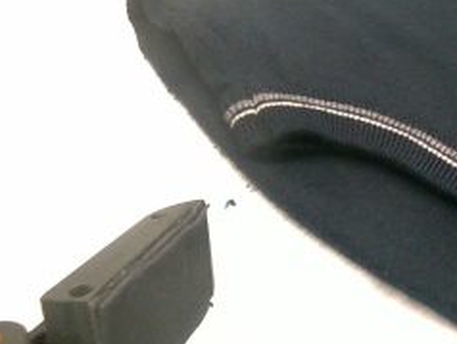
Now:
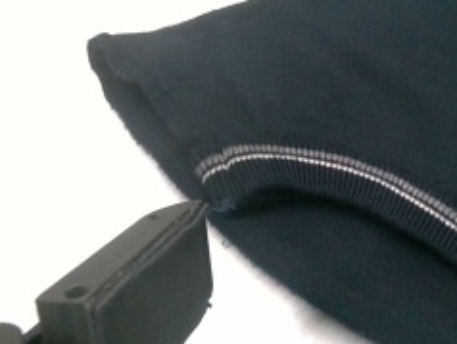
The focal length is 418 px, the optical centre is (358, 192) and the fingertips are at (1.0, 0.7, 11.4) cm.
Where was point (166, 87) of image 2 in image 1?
[201, 35]
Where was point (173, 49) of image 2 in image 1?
[210, 2]
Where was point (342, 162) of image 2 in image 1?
[371, 116]
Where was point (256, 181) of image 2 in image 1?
[285, 126]
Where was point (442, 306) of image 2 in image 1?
out of view
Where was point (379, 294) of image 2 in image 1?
[403, 243]
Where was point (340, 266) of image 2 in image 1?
[365, 213]
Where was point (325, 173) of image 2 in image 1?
[353, 125]
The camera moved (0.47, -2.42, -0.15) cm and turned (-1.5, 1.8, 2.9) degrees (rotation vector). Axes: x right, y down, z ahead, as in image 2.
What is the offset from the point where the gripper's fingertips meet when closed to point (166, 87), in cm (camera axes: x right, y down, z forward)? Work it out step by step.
In image 1: (201, 35)
Lens distortion: small
With the camera's turn undone = (201, 35) rotated by (1.5, -1.8, -2.9) degrees = (176, 29)
Disparity in y = 29 - 87 = -58 px
Pixels from centre = 29 - 192 = -163 px
Depth = (focal length * move down - pixels from centre * move ahead) / disparity = (418 * (-2.42) - (-163) * (-0.15)) / (-58) = (-1011.56 - 24.45) / (-58) = -1036.01 / (-58) = 17.9 cm
Right of the camera = (x - centre x) * depth / focal length = (166 - 358) * 17.9 / 418 = -8.2 cm
Down from the camera = (y - centre y) * depth / focal length = (87 - 192) * 17.9 / 418 = -4.5 cm
From the fingertips = (right, down, depth) - fingertips = (-8.2, -4.5, 17.9) - (1.0, 0.7, 11.4) = (-9.2, -5.2, 6.5) cm
Between the fingers? no
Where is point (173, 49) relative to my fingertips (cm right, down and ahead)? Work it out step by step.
In image 1: (210, 2)
Lens distortion: small
With the camera's turn undone = (210, 2) rotated by (1.5, -1.8, -2.9) degrees = (183, -5)
Disparity in y = -5 - 49 = -54 px
Pixels from centre = -5 - 192 = -197 px
Depth = (focal length * move down - pixels from centre * move ahead) / disparity = (418 * (-2.42) - (-197) * (-0.15)) / (-54) = (-1011.56 - 29.55) / (-54) = -1041.11 / (-54) = 19.3 cm
Right of the camera = (x - centre x) * depth / focal length = (173 - 358) * 19.3 / 418 = -8.5 cm
Down from the camera = (y - centre y) * depth / focal length = (49 - 192) * 19.3 / 418 = -6.6 cm
From the fingertips = (right, down, depth) - fingertips = (-8.5, -6.6, 19.3) - (1.0, 0.7, 11.4) = (-9.5, -7.3, 7.9) cm
Between the fingers? no
